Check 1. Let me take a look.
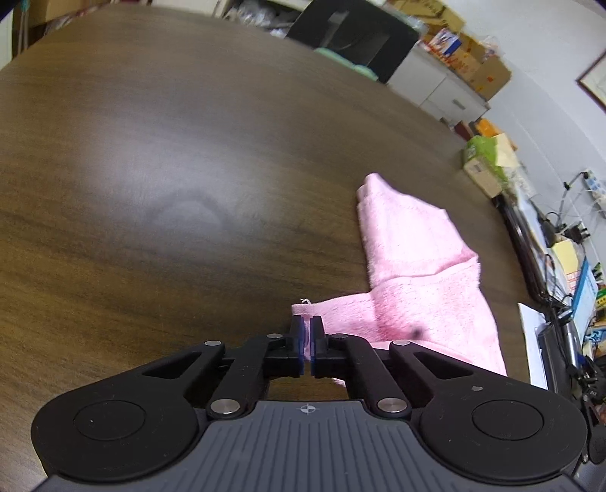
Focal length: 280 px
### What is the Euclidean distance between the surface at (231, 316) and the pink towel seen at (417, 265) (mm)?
171 millimeters.

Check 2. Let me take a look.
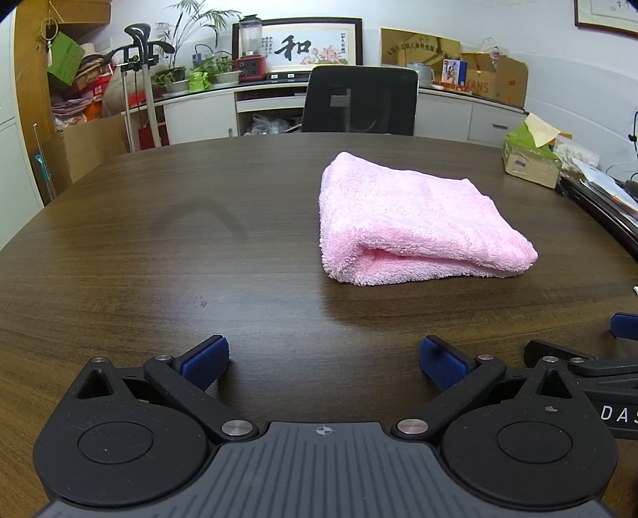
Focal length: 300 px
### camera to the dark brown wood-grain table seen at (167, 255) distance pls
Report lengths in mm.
227 millimeters.

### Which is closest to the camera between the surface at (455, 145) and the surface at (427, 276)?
The surface at (427, 276).

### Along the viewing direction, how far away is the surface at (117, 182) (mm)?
389 millimeters.

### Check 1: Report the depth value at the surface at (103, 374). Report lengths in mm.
112 millimeters.

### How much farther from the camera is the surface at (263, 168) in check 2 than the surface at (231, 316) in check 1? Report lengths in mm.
218 millimeters.

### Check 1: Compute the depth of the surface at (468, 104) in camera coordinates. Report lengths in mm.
1435 millimeters.

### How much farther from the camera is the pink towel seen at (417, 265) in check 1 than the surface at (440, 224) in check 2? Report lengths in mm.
49 millimeters.

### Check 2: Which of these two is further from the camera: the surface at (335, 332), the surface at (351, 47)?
The surface at (351, 47).

